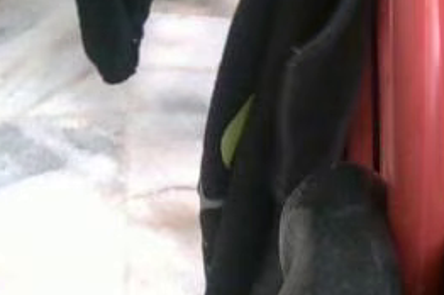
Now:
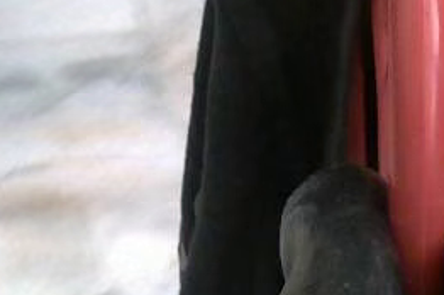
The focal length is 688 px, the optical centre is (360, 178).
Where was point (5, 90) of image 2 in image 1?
[177, 112]
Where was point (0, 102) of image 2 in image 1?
[171, 122]
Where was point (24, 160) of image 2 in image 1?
[180, 179]
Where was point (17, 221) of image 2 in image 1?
[163, 235]
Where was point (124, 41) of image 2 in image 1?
hidden
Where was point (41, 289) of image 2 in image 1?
out of view
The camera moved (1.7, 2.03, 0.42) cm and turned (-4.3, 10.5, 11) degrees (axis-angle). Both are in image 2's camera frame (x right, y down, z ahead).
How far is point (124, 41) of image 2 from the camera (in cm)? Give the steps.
In image 1: hidden, so can't triangulate
Depth by eye ≈ 99.8 cm
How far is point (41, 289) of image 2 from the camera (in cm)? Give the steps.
In image 1: out of view, so can't triangulate
Depth by eye ≈ 80.0 cm
